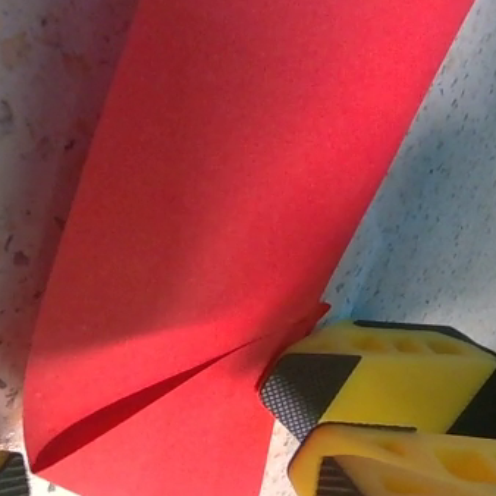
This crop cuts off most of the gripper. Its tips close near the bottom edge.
Compared with the jaws, the red sheet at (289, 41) is off to the right.
Looking down the gripper's axis, the fingertips are behind the red sheet by 3.3 centimeters.
